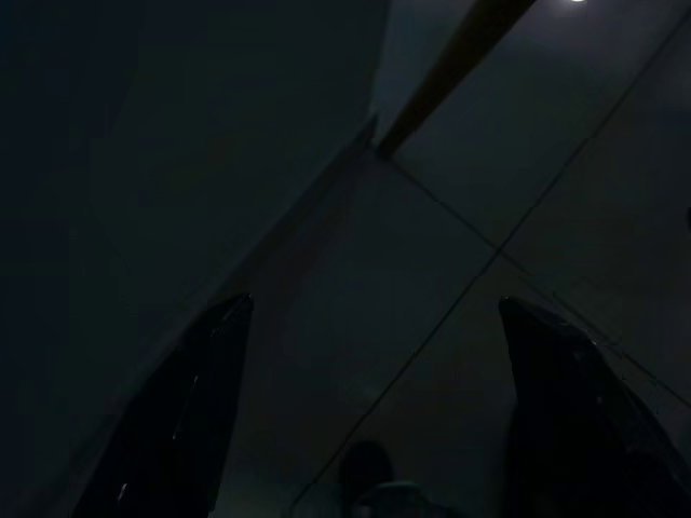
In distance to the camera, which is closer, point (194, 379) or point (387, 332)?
point (194, 379)

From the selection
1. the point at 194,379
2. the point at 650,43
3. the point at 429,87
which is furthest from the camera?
the point at 650,43

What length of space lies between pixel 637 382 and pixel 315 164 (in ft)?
1.916

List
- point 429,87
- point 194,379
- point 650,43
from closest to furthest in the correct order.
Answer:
point 194,379 < point 429,87 < point 650,43

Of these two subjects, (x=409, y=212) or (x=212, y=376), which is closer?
(x=212, y=376)

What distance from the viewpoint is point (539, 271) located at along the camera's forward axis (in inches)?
26.55

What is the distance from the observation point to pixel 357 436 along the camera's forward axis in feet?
2.078

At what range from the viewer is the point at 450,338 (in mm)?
655

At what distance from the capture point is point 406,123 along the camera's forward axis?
0.655 meters

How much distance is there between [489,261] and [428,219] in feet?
0.380

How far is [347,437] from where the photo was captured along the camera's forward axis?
2.076 feet

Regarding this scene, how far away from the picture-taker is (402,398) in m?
0.642

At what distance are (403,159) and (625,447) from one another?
0.653 m

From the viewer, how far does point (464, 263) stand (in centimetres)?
67.2

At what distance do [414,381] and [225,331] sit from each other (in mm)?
592

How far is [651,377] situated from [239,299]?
29.75 inches

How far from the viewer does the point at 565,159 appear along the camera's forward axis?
0.708m

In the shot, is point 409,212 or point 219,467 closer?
point 219,467

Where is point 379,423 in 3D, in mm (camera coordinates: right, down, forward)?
(50, 241, 637)

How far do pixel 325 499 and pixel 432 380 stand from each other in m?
0.230

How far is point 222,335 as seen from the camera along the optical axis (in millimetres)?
90

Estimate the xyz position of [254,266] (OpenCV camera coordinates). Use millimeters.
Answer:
(-135, 8, 643)

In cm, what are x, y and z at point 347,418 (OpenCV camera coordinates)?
(0.2, 23.2, 63.6)
